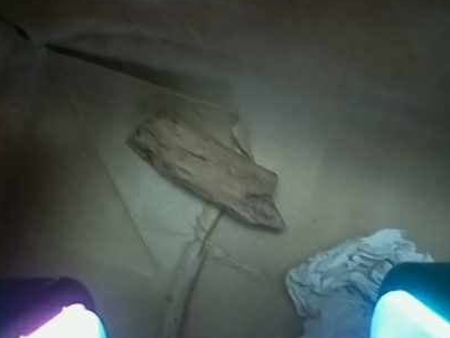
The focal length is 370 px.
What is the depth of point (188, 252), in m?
0.150
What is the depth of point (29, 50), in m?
0.147
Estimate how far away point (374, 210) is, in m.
0.151
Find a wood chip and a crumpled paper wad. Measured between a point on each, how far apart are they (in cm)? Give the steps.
Wood chip: at (207, 169), depth ≈ 14.7 cm
Crumpled paper wad: at (341, 301), depth ≈ 12.2 cm
Gap across the image ≈ 6.4 cm
Depth gap = 14.7 − 12.2 = 2.5 cm
Straight-line distance = √(gap across the image² + depth gap²) = √(6.4² + 2.5²) = 6.9 cm
